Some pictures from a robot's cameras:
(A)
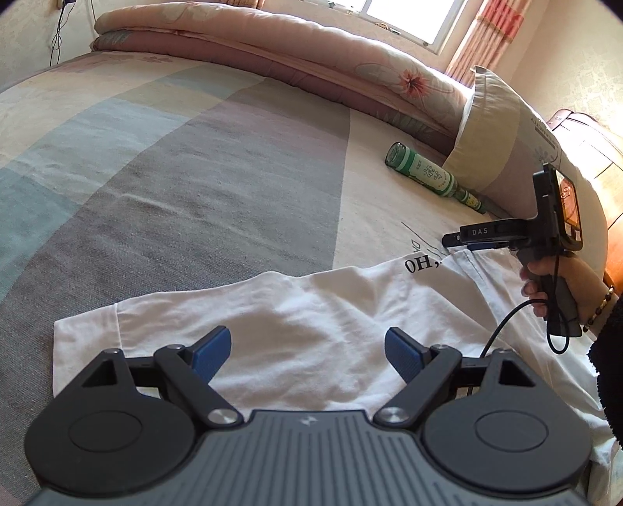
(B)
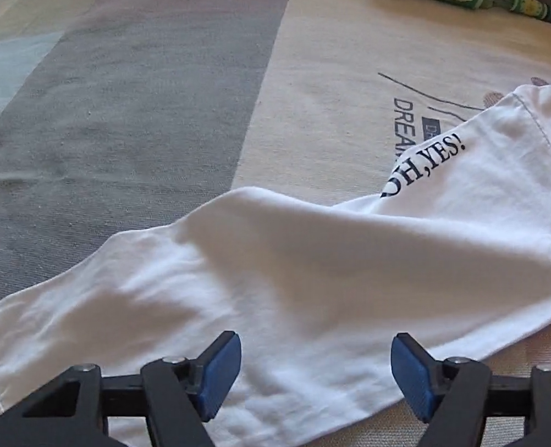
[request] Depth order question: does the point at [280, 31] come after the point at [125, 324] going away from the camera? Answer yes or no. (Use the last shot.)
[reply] Yes
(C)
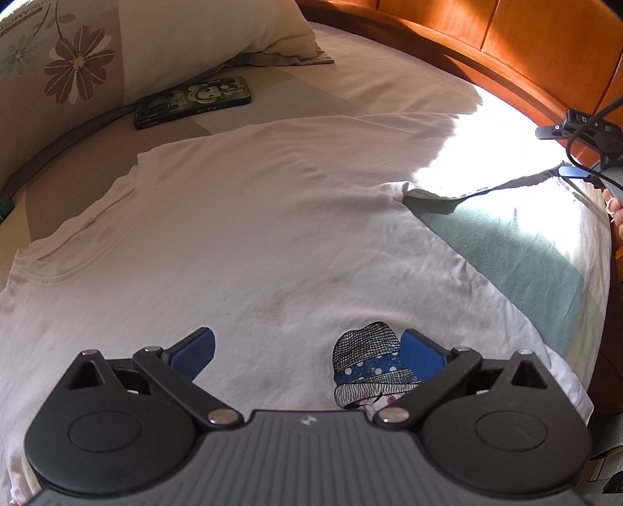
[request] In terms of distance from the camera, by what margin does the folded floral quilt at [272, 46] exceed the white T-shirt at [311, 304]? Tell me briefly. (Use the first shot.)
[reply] Around 38.4 cm deeper.
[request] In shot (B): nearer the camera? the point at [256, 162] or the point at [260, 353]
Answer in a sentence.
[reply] That would be the point at [260, 353].
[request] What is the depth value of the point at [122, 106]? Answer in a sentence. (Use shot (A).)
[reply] I'd estimate 34.1 cm.
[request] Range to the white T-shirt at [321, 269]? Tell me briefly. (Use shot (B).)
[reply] 20.9 cm from the camera.
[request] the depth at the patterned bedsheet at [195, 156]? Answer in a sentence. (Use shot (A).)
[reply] It's roughly 30.5 cm from the lens.
